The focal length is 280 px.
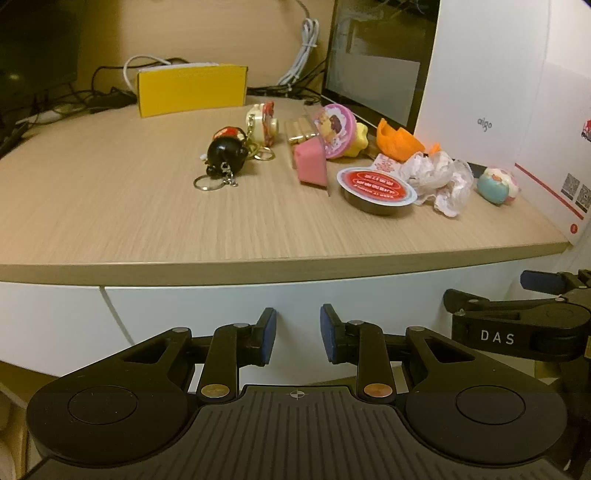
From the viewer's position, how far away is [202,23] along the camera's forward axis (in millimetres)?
427

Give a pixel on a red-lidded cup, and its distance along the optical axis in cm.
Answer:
[374,188], 19.0 cm

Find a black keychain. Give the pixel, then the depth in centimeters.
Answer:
[225, 153], 19.6 centimeters

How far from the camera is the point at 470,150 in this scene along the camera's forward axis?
0.278 m

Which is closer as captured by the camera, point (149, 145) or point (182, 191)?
point (182, 191)

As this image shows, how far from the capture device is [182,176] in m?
0.202

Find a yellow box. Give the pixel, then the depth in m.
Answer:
(192, 89), 0.371 m

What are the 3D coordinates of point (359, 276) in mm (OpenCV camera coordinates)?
(34, 18, 161)

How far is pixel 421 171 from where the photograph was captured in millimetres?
204

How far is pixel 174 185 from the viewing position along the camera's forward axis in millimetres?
190

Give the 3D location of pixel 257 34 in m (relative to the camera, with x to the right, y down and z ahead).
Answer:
(-0.093, -0.457, 0.472)

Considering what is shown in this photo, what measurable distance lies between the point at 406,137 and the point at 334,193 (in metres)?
0.096

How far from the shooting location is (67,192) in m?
0.168

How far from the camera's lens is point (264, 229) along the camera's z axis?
16.0 centimetres

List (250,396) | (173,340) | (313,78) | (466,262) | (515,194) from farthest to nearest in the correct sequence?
(313,78) → (515,194) → (466,262) → (173,340) → (250,396)

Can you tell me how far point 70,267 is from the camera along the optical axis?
115 mm

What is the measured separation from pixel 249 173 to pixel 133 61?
0.517 meters

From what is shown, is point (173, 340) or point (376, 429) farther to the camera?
point (173, 340)

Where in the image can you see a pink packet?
(310, 166)

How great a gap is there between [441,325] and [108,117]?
22.53 inches

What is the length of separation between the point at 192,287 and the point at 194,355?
0.192ft
